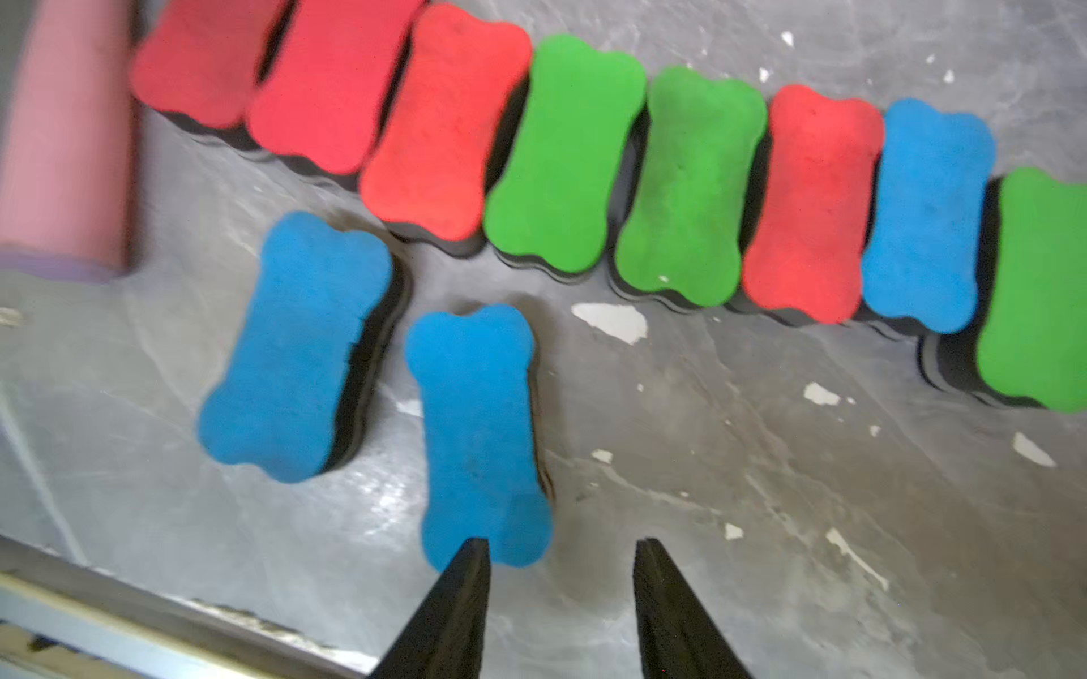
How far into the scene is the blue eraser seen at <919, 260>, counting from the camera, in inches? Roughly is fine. 5
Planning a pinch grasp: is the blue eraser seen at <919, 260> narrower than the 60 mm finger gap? yep
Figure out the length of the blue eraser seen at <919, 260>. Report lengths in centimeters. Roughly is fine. 7
